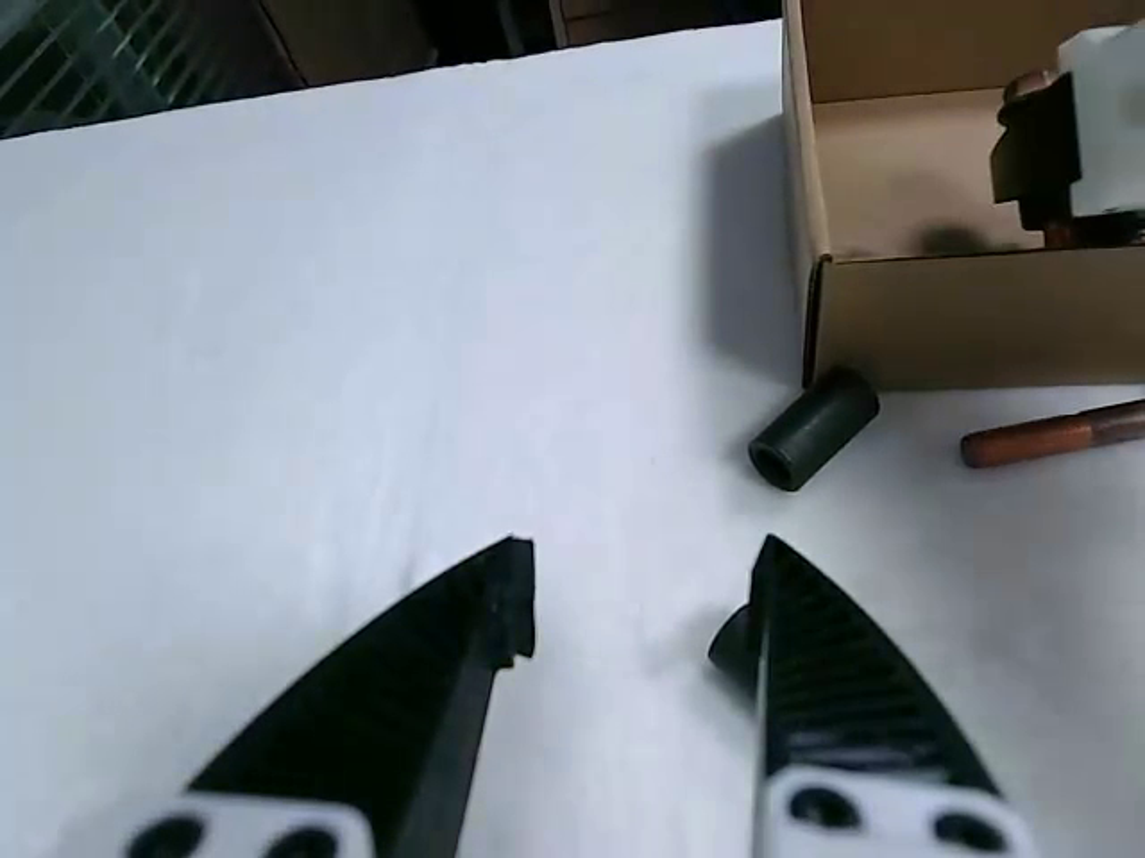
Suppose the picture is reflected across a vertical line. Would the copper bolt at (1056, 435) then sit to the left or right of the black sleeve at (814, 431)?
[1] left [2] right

[1]

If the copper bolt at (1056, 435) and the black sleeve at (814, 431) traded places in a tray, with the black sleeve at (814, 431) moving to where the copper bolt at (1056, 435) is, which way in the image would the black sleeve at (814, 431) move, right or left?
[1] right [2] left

[1]

